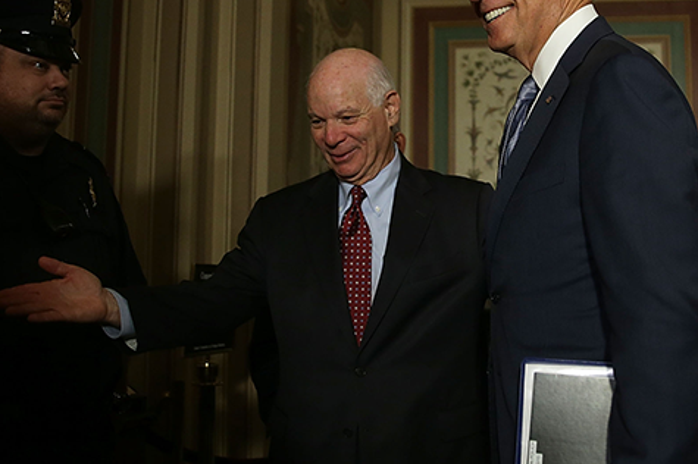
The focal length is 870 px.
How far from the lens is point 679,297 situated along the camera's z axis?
117 cm

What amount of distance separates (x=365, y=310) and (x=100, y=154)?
1932 millimetres

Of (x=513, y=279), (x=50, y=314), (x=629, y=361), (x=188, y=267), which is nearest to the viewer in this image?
(x=629, y=361)

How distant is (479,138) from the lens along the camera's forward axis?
20.8ft

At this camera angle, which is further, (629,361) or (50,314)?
(50,314)

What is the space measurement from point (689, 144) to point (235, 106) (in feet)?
9.50

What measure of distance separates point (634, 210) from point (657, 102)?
173mm

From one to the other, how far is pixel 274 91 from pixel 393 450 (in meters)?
2.58

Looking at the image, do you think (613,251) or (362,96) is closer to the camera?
(613,251)

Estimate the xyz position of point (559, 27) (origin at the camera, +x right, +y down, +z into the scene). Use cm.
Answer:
(35, -35, 144)

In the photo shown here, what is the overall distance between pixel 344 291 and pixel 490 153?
4606mm

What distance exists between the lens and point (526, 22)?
1446mm

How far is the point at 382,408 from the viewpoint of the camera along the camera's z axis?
180 cm

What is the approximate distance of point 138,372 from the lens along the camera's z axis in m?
3.66

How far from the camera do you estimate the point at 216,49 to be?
12.9 ft

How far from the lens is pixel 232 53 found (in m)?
3.92

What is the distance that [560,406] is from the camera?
1249mm

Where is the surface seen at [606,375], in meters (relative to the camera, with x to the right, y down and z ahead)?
(0.37, 0.21, 1.23)

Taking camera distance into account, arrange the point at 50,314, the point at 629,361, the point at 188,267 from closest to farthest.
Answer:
the point at 629,361
the point at 50,314
the point at 188,267

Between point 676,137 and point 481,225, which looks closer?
point 676,137

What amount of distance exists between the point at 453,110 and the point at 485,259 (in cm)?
502

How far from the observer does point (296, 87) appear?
4424mm

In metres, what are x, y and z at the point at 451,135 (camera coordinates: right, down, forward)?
(0.76, -0.71, 6.38)
